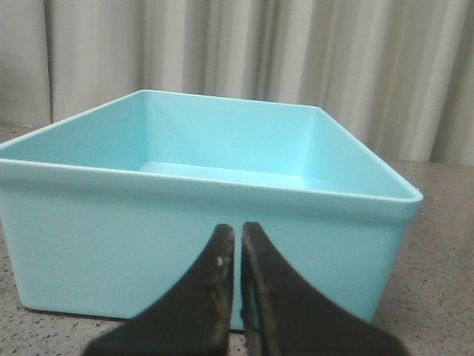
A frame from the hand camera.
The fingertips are 0.110 meters off the countertop.
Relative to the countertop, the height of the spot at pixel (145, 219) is 0.079 meters.
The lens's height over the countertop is 0.177 meters.
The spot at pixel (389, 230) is 0.088 meters above the countertop.
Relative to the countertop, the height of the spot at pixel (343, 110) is 0.083 meters.
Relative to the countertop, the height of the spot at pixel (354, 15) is 0.240 meters.
